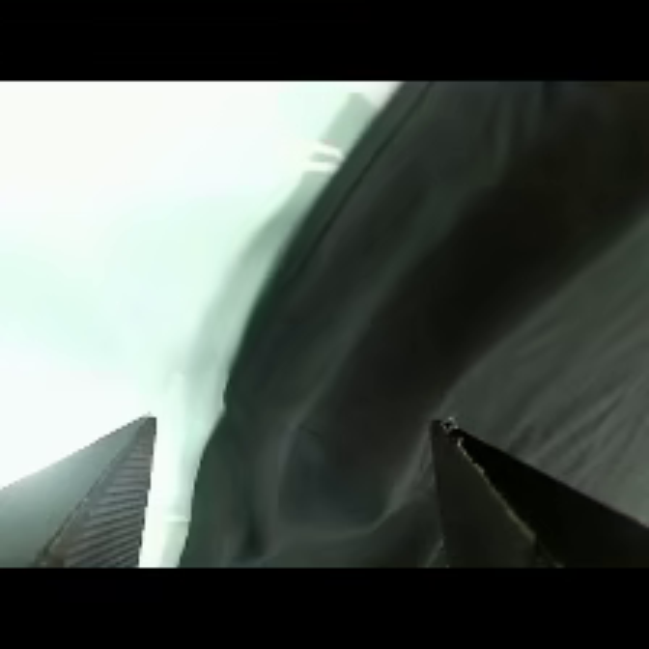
- depth check: the spot at x=192, y=522 beyond the spot at x=635, y=259? Reply YES or NO.
- NO
- depth of the spot at x=111, y=323
[cm] A rough figure will do.
- 17 cm
- Depth to the spot at x=169, y=282, please. [cm] A rough figure will do.
- 18 cm
- Camera-wise, the spot at x=627, y=137 or the spot at x=224, y=134, which is closer?
- the spot at x=224, y=134
- Depth to the spot at x=108, y=157, please. [cm] A rough figure will do.
- 15 cm
